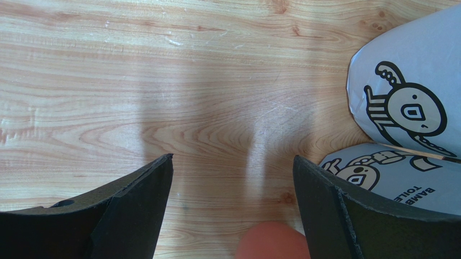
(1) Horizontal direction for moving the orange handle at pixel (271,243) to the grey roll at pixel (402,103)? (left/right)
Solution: right
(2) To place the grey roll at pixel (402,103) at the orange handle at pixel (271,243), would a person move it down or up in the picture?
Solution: down
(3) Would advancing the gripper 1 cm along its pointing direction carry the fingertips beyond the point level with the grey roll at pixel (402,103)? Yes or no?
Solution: no
